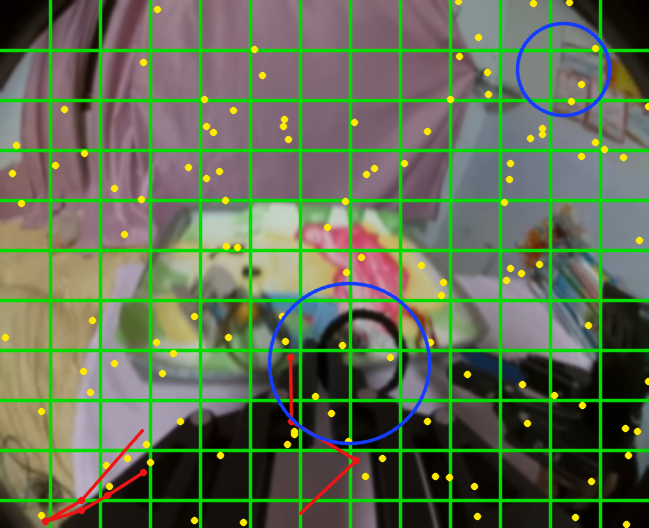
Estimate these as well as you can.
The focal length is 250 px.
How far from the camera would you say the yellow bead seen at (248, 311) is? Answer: about 18.0 cm
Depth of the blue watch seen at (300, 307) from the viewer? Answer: about 21.4 cm
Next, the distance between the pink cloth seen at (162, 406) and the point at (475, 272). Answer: about 136.8 cm
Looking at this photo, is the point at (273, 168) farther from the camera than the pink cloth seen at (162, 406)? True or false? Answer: true
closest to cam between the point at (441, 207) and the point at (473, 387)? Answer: the point at (473, 387)
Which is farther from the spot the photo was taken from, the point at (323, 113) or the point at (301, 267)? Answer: the point at (323, 113)
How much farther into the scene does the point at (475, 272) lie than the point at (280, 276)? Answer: about 86.5 cm
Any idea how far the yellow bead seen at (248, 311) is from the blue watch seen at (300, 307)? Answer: about 5.0 cm
